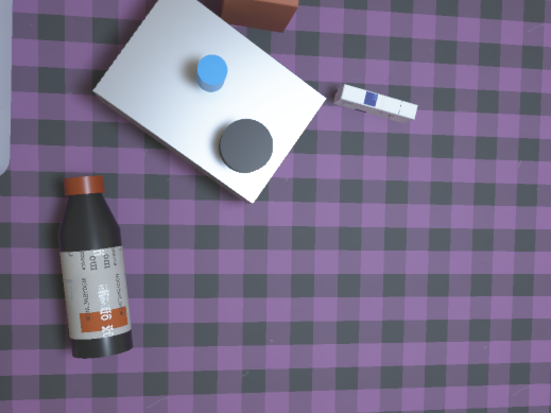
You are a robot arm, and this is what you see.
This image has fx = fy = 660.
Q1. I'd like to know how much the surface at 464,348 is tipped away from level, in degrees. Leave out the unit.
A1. 0

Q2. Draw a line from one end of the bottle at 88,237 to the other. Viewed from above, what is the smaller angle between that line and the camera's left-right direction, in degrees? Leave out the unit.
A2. 85

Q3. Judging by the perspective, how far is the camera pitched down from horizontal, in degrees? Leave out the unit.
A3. 82

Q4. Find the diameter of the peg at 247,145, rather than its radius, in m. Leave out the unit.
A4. 0.039

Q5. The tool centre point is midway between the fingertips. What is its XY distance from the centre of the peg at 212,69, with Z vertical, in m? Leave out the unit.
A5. 0.149

